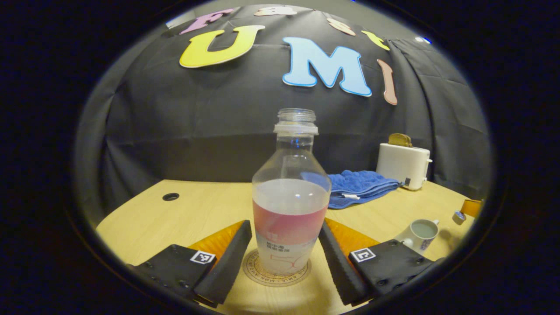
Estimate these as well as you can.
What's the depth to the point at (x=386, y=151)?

Roughly 45.5 centimeters.

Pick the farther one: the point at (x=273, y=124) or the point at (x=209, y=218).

I'd go with the point at (x=273, y=124).

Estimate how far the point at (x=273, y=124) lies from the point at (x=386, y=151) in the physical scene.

Somewhere around 47.2 centimeters.

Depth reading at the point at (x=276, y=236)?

Maybe 9.3 centimeters.

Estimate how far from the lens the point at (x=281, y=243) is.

About 9.4 centimeters.

